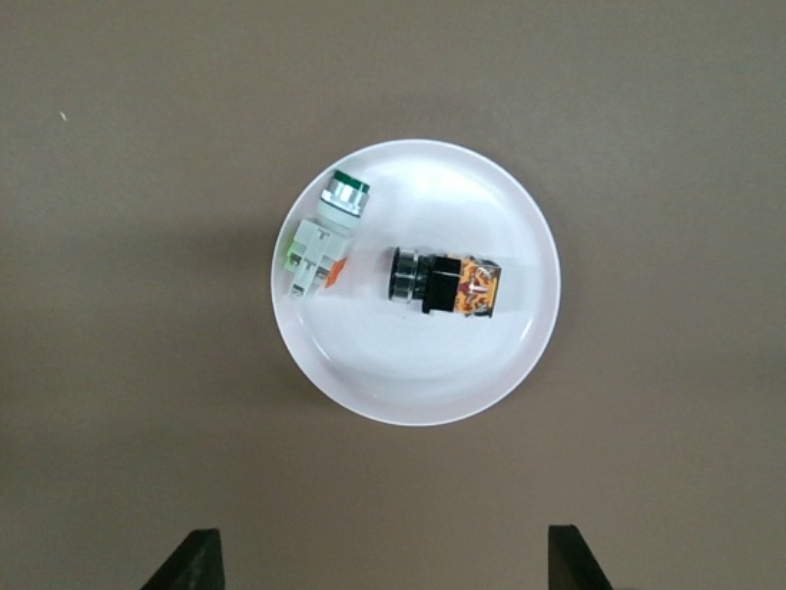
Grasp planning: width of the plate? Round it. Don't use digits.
Eighteen centimetres.
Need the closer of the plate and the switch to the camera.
The switch.
